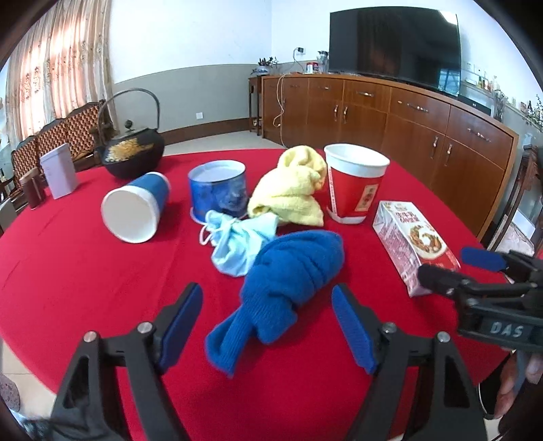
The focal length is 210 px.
Input: I'd like the distance from the camera to point x=116, y=185.
Output: 342 mm.
Input: I'd like to know which is nearer the camera: point x=379, y=71 or point x=437, y=279.
Output: Point x=437, y=279.
Input: Tell which is farther away: point x=169, y=126 or point x=390, y=276.
Output: Point x=169, y=126.
Input: How far off is point x=127, y=338 from whoever took this picture?
Output: 55 mm.
Input: Estimate the distance between the camera and point x=278, y=63.
Output: 1967 mm.
Input: What's the distance between point x=437, y=279 and point x=169, y=126?
Output: 2718 mm.
Input: How far is point x=379, y=71 from point x=127, y=338?
Output: 1780 mm.
